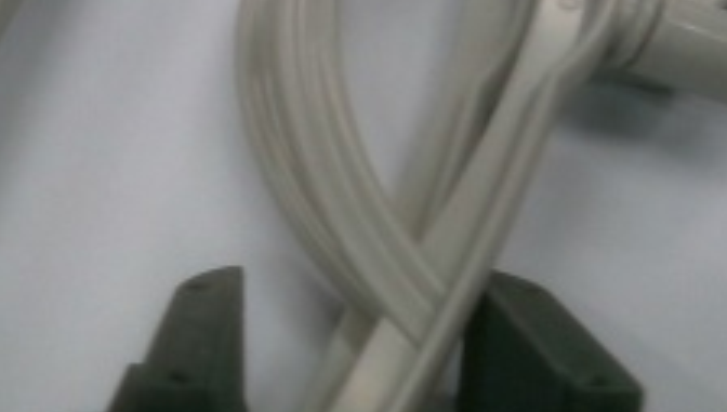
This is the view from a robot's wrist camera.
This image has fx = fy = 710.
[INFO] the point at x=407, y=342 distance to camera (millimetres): 94
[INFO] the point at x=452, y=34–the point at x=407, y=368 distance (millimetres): 76
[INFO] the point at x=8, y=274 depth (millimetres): 119
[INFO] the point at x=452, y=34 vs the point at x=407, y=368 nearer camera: point at x=407, y=368
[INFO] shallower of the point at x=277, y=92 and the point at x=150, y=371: point at x=150, y=371
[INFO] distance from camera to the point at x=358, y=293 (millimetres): 99
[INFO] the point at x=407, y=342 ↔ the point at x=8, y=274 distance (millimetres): 73
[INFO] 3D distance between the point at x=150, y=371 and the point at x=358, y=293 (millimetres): 36
